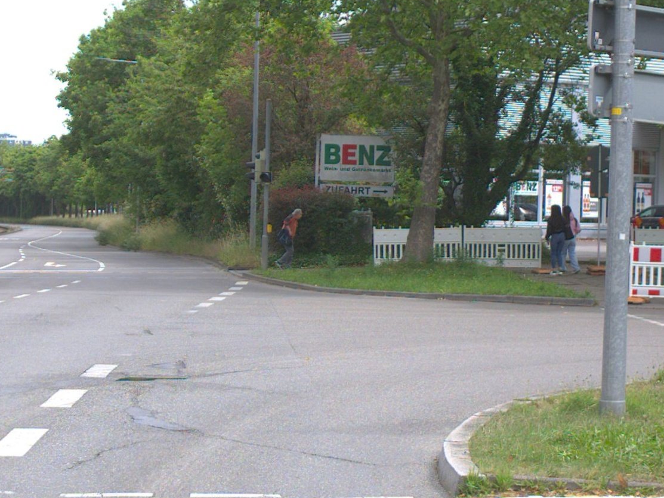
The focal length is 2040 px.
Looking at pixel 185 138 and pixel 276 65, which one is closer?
pixel 276 65

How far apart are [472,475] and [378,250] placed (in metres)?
42.5

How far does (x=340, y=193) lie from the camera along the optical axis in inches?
2128

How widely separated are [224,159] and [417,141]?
937 cm

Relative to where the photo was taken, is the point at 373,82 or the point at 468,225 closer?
the point at 373,82

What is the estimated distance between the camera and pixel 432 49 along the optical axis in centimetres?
4628

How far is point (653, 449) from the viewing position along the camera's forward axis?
12.1 metres

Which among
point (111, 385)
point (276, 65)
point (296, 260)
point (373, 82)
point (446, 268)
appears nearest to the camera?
point (111, 385)

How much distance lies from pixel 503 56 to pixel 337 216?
6.27m

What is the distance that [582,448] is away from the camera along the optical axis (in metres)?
12.3

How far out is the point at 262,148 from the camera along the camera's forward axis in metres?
59.7

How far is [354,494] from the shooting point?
11.4 metres

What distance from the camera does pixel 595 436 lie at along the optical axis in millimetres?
12681

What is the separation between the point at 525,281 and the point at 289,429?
26570 millimetres

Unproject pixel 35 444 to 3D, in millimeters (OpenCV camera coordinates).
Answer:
(-1947, 1274, 13346)

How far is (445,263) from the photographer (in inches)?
1819

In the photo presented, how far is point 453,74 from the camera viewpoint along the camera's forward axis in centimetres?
4689

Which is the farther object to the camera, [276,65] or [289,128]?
[276,65]

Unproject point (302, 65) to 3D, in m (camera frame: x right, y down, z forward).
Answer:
(-0.85, -5.15, 57.95)

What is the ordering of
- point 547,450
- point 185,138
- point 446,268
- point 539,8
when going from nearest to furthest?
point 547,450 < point 539,8 < point 446,268 < point 185,138

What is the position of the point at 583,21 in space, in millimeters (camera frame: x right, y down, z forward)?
(5558, -4999, 45512)

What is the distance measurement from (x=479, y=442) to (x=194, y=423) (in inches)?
113

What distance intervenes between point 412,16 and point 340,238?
9930 mm
